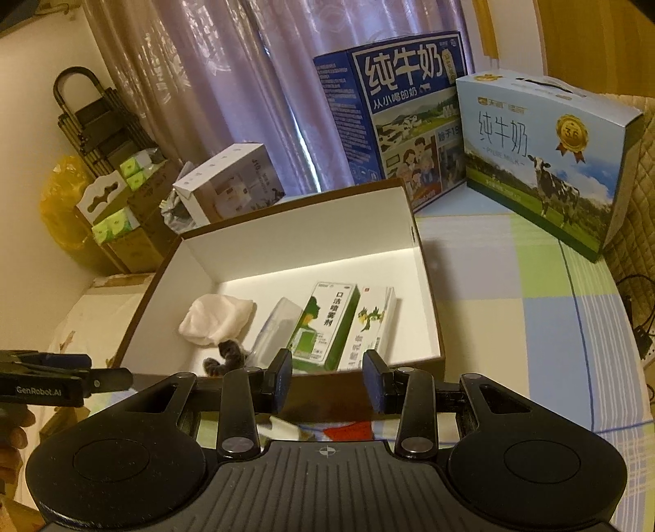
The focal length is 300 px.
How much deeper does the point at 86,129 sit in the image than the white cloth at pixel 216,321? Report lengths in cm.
79 centimeters
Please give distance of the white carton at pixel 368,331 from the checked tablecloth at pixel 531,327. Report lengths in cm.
19 centimeters
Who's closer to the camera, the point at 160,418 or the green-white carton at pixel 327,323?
the point at 160,418
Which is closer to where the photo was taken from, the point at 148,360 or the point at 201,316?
the point at 148,360
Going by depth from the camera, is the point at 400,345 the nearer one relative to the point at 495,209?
yes
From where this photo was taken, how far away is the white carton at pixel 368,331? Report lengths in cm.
33 centimeters
